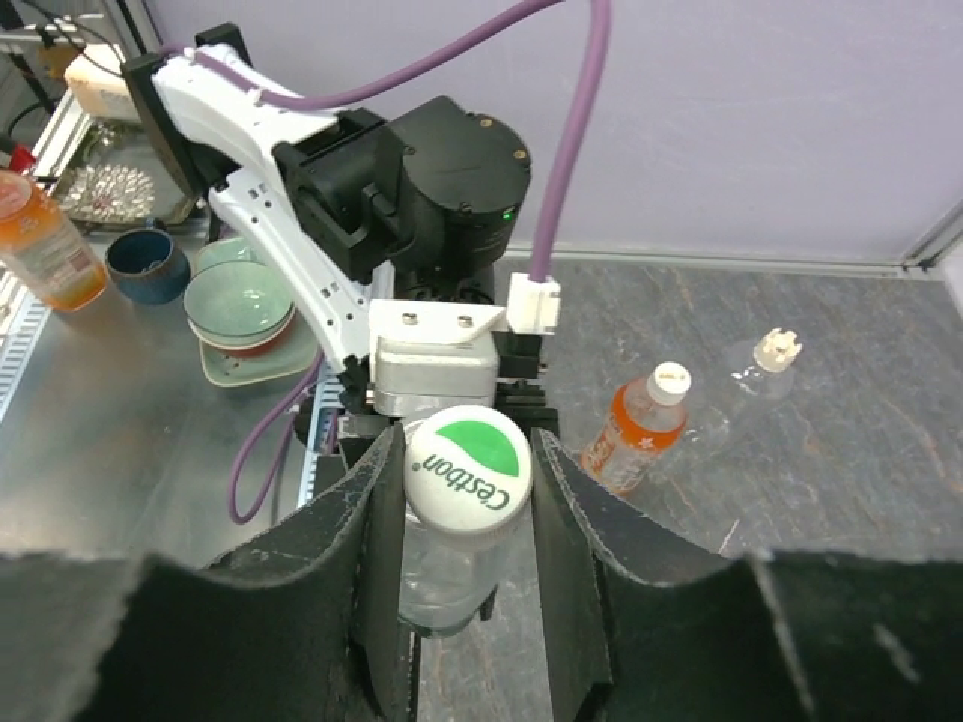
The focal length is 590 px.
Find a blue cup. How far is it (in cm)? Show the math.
Position in the image: (148, 269)
Opposite edges: (122, 292), (173, 241)
Apparent span = √((173 − 122)² + (292 − 241)²) = 72 px
True span ≈ 8.4 cm
Distance from the camera = focal length × true span ÷ apparent span = 590 × 8.4 ÷ 72 = 68.8 cm
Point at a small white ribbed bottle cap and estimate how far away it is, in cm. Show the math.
Position in the image: (470, 455)
Opposite edges: (468, 405), (468, 551)
Apparent span = 551 − 405 = 146 px
True span ≈ 3.3 cm
Distance from the camera = focal length × true span ÷ apparent span = 590 × 3.3 ÷ 146 = 13.3 cm
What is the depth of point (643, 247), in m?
0.867
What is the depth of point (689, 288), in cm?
79.1
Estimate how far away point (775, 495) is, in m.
0.648
